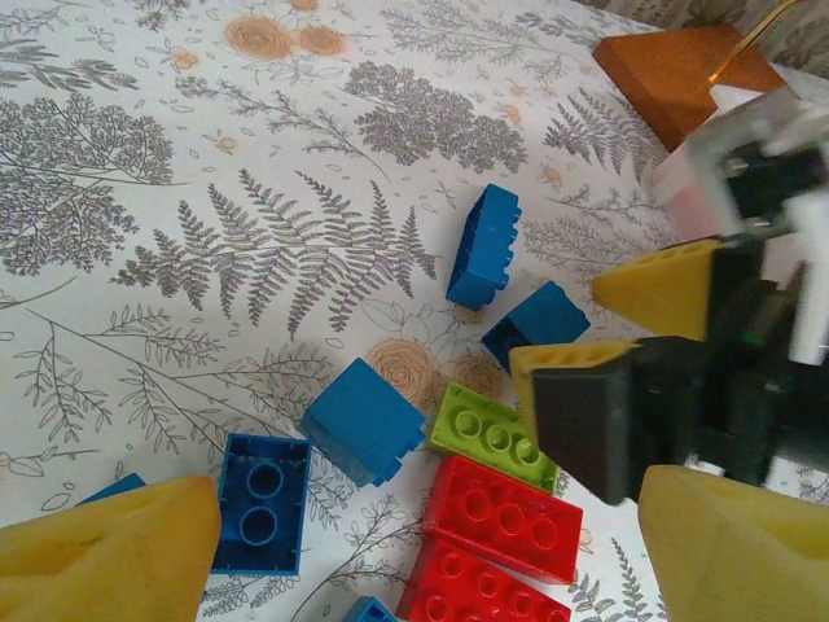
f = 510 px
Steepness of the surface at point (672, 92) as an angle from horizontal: 1°
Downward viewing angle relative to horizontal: 58°
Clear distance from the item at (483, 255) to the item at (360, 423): 7 cm
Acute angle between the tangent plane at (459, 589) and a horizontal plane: 3°
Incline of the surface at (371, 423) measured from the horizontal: 1°
